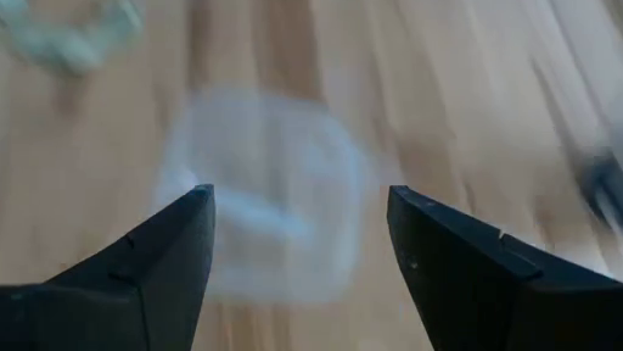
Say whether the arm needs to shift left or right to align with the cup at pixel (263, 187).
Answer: Left.
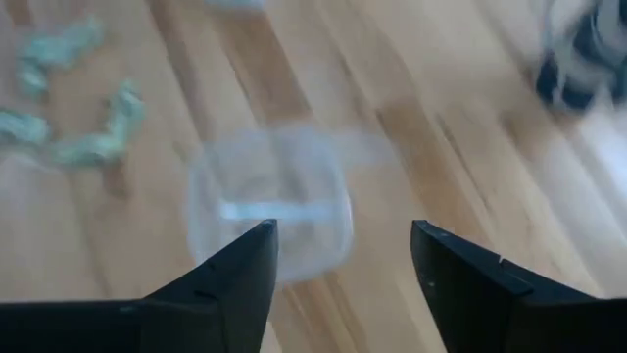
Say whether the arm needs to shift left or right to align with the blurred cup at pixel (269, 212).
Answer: Left.
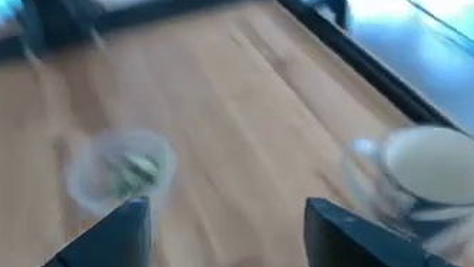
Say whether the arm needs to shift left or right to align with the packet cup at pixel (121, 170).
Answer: Left.
